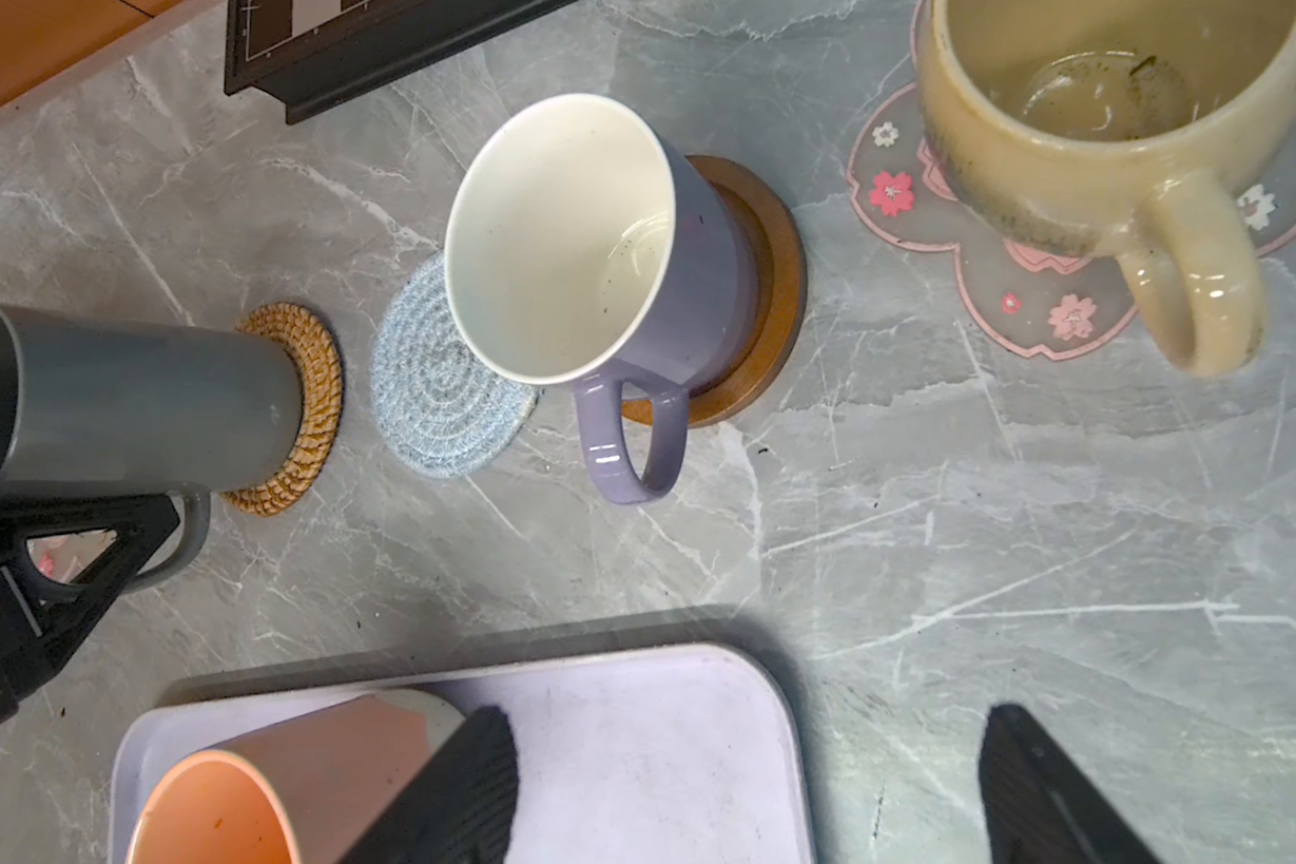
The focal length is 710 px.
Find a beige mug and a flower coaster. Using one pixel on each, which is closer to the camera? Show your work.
Beige mug: pixel (1118, 29), depth ≈ 24.1 cm
Flower coaster: pixel (907, 193), depth ≈ 27.7 cm
Comparison: 24.1 < 27.7
Answer: beige mug
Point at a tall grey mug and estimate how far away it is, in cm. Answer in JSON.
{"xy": [107, 404], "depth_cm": 29.4}
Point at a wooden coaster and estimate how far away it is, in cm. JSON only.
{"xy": [770, 293], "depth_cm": 28.1}
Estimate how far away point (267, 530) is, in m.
0.38
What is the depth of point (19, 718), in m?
0.43
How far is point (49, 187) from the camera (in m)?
0.52
